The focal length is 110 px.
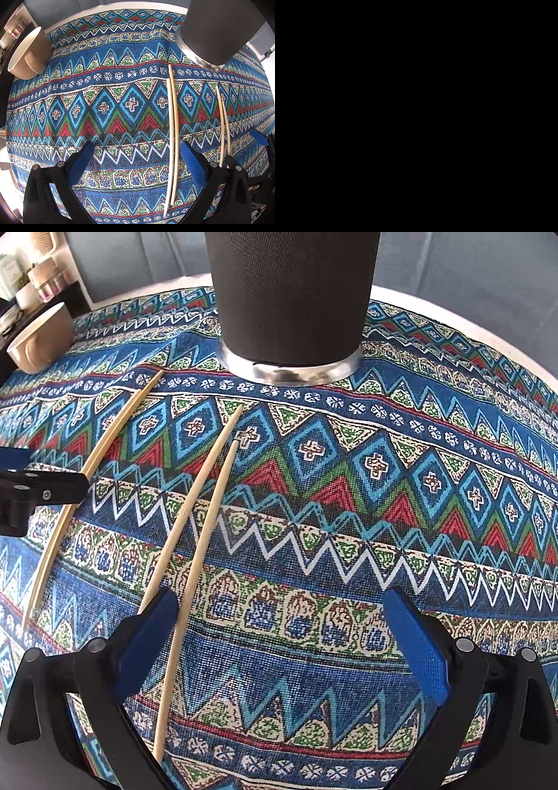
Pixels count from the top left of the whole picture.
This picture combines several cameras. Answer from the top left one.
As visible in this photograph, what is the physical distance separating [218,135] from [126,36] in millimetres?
175

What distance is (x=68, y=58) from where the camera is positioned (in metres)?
0.111

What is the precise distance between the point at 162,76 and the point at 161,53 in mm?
35

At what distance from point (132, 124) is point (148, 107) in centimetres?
2.1

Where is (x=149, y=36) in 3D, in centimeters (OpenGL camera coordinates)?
(1.8, 10.6, -12.1)

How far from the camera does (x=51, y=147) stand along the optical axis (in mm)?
85

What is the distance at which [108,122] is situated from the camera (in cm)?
9.7

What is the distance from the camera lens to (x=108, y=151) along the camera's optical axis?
0.092 metres

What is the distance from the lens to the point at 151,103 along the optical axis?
10.1 centimetres

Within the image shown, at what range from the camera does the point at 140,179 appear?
8.7 centimetres

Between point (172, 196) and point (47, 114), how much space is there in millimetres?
168

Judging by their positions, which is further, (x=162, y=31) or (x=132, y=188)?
(x=162, y=31)

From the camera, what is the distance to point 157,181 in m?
0.087

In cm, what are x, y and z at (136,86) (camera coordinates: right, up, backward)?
(-0.1, 2.6, -10.4)

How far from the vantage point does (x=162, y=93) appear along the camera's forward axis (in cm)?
10.4

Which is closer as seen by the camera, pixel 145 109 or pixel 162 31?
pixel 145 109
